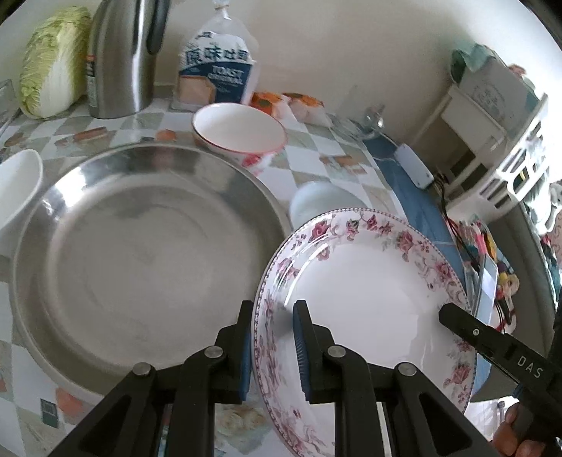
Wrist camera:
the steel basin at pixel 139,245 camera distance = 174 millimetres
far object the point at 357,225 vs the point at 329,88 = The point at 329,88
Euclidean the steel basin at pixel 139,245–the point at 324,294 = 155 millimetres
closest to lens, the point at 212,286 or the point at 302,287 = The point at 302,287
